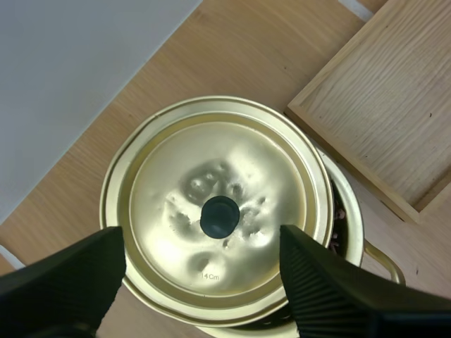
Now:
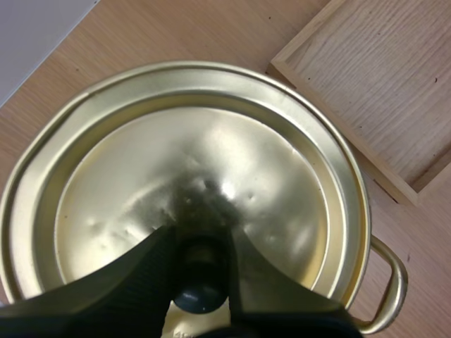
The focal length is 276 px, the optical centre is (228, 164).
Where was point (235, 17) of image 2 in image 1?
[256, 69]
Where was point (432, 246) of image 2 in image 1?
[438, 260]
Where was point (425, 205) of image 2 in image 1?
[429, 223]
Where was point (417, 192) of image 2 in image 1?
[418, 211]
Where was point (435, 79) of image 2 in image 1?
[430, 114]
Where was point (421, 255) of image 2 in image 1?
[429, 268]
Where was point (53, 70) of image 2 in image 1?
[111, 116]
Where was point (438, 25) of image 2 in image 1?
[429, 69]
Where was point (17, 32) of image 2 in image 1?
[84, 87]
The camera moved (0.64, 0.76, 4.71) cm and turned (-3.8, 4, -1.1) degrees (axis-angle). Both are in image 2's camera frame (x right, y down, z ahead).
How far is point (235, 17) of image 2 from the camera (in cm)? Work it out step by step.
Match in image 1: (256, 69)
Lens distortion: small
With the camera's turn undone = (256, 69) rotated by (3.8, -4, 1.1) degrees = (239, 49)
Shift in y = 49 − 17 = 32 px
Pixels from centre = 49 − 164 = -115 px
Depth = (focal length × move down − pixels from centre × move ahead) ÷ shift = (276 × 0.76 − (-115) × 4.71) ÷ 32 = (209.76 − (-541.65)) ÷ 32 = 751.41 ÷ 32 = 23.5 cm
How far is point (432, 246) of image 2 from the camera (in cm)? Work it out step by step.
Match in image 1: (438, 260)
Lens distortion: small
With the camera's turn undone = (438, 260) rotated by (3.8, -4, 1.1) degrees = (404, 239)
Shift in x = 404 − 432 = -28 px
Pixels from centre = 404 − 228 = 176 px
Depth = (focal length × move right − pixels from centre × move ahead) ÷ shift = (276 × 0.64 − 176 × 4.71) ÷ (-28) = (176.64 − 828.96) ÷ (-28) = -652.32 ÷ (-28) = 23.3 cm
